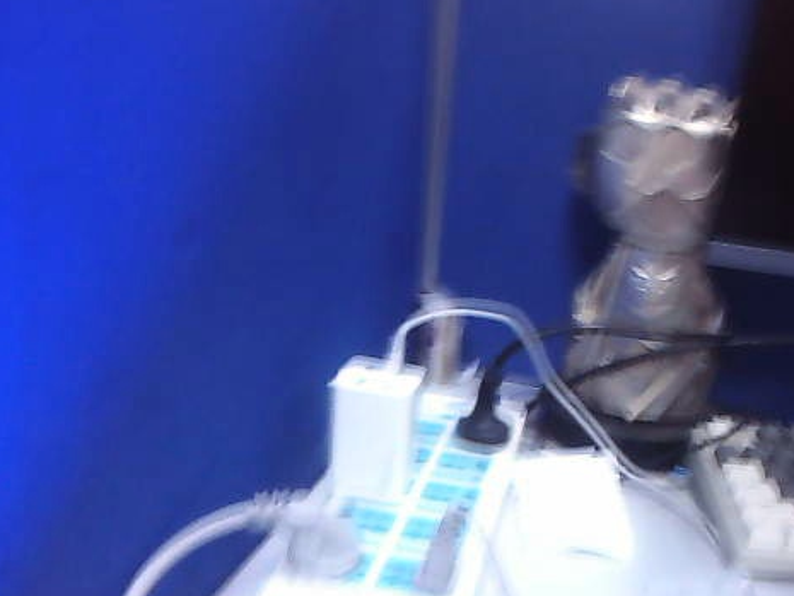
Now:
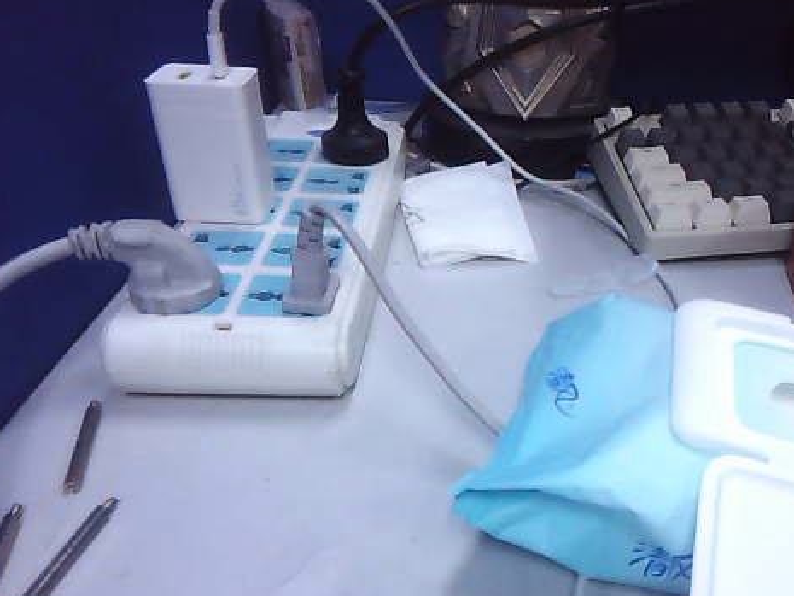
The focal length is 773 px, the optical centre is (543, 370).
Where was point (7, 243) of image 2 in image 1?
[200, 510]
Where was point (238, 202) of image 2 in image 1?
[384, 485]
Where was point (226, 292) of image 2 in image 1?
[363, 573]
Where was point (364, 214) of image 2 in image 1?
[483, 500]
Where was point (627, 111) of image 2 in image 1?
[724, 428]
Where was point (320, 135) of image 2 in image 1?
[453, 421]
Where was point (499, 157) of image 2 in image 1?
[604, 454]
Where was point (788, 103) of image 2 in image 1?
out of view
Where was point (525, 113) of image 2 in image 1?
[631, 416]
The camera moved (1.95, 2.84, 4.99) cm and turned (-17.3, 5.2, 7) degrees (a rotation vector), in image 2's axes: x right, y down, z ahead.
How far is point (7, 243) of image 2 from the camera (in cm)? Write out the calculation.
Match in image 1: (200, 510)
Lens distortion: small
Corrected for the turn = (200, 510) rotated by (17.3, -5.2, -7) degrees = (125, 322)
Disparity in x = 125 − 7 = 118 px
Pixels from centre = 125 − 543 = -418 px
Depth = (focal length × move right − pixels from centre × move ahead) / disparity = (773 × 1.95 − (-418) × 4.99) / 118 = (1507.35 − (-2085.82)) / 118 = 3593.17 / 118 = 30.5 cm
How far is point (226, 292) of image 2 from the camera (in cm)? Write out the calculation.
Match in image 1: (363, 573)
Lens distortion: small
Corrected for the turn = (363, 573) rotated by (17.3, -5.2, -7) degrees = (307, 362)
Disparity in x = 307 − 226 = 81 px
Pixels from centre = 307 − 543 = -236 px
Depth = (focal length × move right − pixels from centre × move ahead) / disparity = (773 × 1.95 − (-236) × 4.99) / 81 = (1507.35 − (-1177.64)) / 81 = 2684.99 / 81 = 33.1 cm
